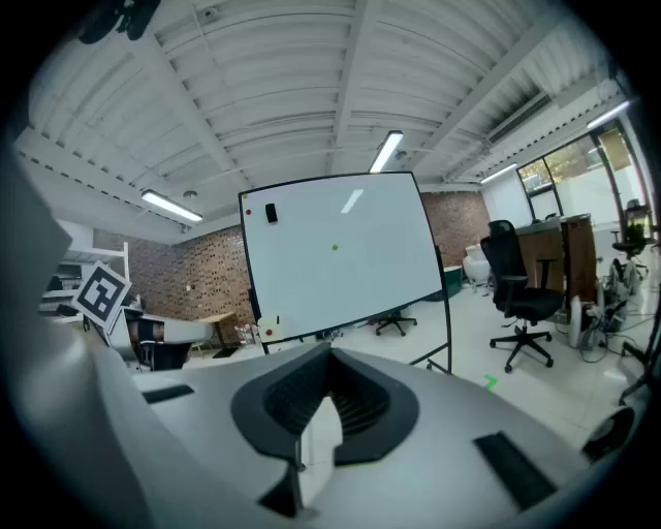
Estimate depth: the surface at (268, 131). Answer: Estimated at 160.5 cm.
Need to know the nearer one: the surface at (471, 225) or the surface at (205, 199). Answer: That's the surface at (205, 199).
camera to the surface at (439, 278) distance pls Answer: I'd estimate 100.9 cm.
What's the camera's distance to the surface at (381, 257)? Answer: Approximately 95.5 cm.
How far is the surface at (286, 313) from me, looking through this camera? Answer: The surface at (286, 313) sits about 85.6 cm away.
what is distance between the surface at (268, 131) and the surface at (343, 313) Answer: Estimated: 230.2 cm.
